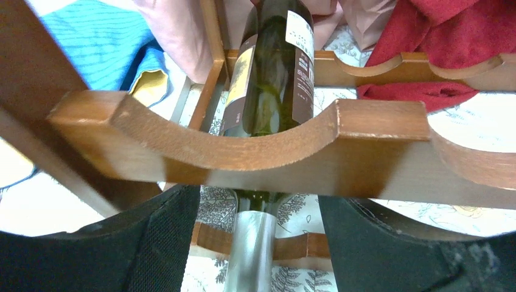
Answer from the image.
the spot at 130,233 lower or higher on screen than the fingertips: lower
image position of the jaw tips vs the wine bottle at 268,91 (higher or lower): lower
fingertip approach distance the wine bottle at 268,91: 3.1 in
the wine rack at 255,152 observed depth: 3.7 in
